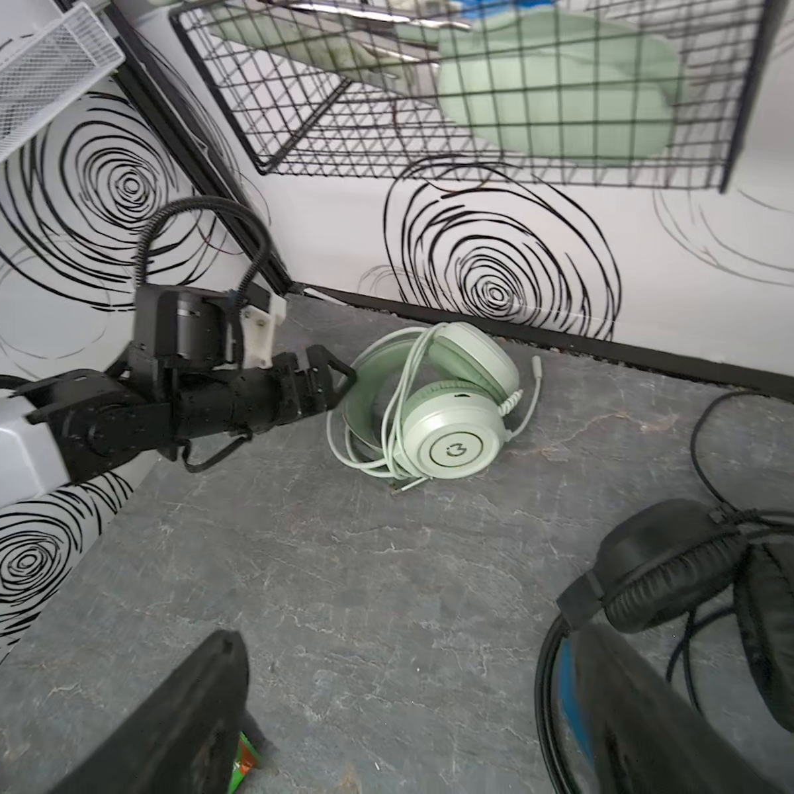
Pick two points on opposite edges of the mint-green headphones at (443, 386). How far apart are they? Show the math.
True span ≈ 16.1 cm
Edges: (399, 479), (472, 326)
Apparent span = sqrt((472 - 399)^2 + (479 - 326)^2) = 170 px
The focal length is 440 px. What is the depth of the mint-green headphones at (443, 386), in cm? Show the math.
Depth = focal length * true span / apparent span = 440 * 16.1 / 170 = 41.7 cm
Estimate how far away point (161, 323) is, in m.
0.34
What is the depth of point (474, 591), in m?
0.40
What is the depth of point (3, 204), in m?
0.52
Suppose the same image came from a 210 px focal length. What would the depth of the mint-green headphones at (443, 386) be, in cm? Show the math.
Depth = focal length * true span / apparent span = 210 * 16.1 / 170 = 19.9 cm
